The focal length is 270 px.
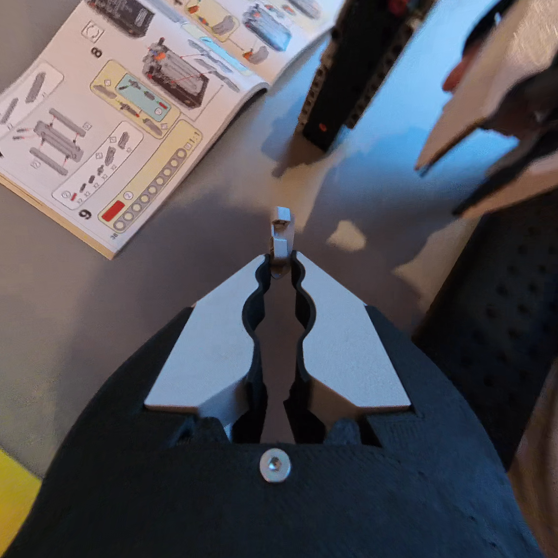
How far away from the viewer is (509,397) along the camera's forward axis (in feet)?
0.618

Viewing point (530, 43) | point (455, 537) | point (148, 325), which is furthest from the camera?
point (148, 325)

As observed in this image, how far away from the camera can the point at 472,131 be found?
0.332ft

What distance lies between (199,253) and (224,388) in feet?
0.442

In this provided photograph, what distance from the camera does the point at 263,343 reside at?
0.185m

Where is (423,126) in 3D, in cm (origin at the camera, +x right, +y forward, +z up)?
(13.3, 24.4, 14.0)

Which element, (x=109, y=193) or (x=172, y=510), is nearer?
(x=172, y=510)

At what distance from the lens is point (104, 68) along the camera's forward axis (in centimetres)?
18.6

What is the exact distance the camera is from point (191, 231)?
0.622 feet

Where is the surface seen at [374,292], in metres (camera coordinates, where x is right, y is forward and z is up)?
(0.075, 0.207, -0.011)

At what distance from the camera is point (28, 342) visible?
161mm

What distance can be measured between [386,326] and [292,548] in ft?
0.202

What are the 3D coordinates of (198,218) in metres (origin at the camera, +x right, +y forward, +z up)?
(-0.058, 0.192, 0.043)

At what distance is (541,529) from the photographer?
208 mm

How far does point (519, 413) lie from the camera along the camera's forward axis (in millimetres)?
188

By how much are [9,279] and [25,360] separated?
0.164 feet

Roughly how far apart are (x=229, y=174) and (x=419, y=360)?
7.09 inches

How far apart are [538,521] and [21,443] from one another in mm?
371

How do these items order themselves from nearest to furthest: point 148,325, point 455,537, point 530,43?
point 455,537
point 530,43
point 148,325

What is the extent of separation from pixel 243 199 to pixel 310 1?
202mm

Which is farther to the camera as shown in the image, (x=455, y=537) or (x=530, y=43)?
(x=530, y=43)

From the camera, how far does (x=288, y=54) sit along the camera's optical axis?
0.219m

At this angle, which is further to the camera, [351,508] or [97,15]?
[97,15]
